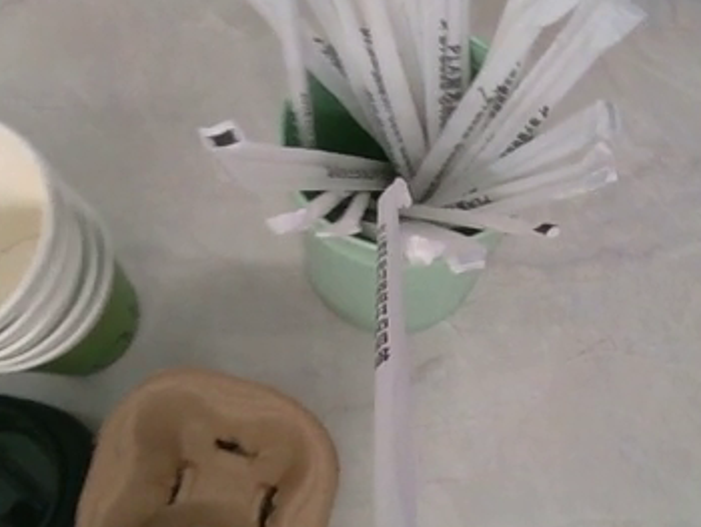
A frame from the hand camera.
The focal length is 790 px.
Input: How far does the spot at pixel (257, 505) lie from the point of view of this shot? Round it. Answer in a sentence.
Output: In this image, the depth of the spot at pixel (257, 505) is roughly 38 cm.
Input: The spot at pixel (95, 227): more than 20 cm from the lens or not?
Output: yep
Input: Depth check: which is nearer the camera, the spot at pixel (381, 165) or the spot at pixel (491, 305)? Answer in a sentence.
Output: Checking the spot at pixel (381, 165) against the spot at pixel (491, 305), the one with less depth is the spot at pixel (381, 165).
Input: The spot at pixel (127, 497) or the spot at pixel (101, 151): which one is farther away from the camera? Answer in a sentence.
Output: Of the spot at pixel (127, 497) and the spot at pixel (101, 151), the one sitting further away is the spot at pixel (101, 151).
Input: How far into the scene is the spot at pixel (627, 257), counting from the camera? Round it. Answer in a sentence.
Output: The z-distance from the camera to the spot at pixel (627, 257) is 47 cm.
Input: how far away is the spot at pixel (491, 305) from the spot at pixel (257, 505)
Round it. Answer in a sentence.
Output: Measured in 3D, the distance from the spot at pixel (257, 505) to the spot at pixel (491, 305) is 18 cm.
